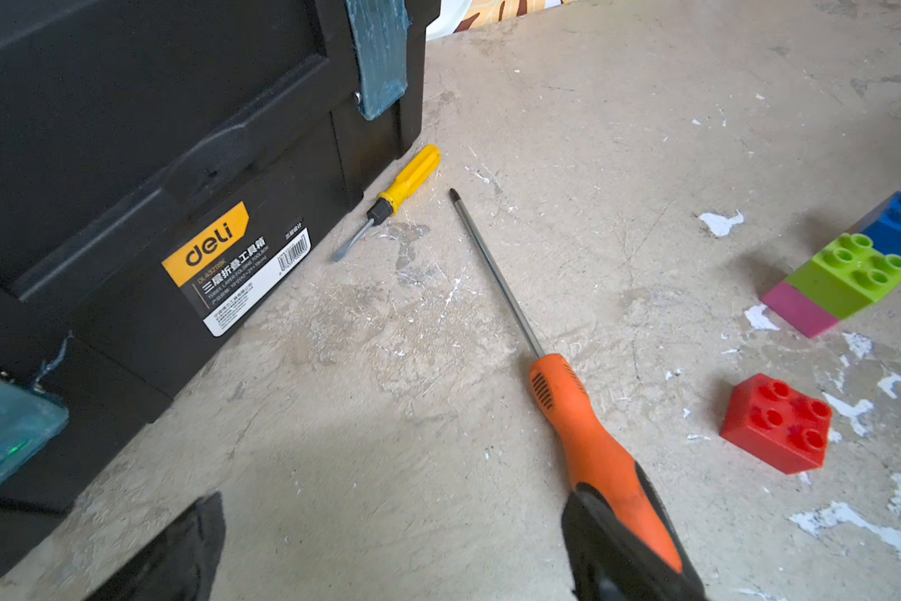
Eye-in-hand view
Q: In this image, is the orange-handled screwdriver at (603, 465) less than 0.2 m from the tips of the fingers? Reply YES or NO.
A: YES.
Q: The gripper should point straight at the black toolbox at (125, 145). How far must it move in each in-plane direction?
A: That's 0.102 m to the left and 0.075 m up.
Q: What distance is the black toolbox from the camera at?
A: I'd say 0.140 m.
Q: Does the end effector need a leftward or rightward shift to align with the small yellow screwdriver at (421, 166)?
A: Confirmed: right.
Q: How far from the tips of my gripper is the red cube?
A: Something like 0.200 m.
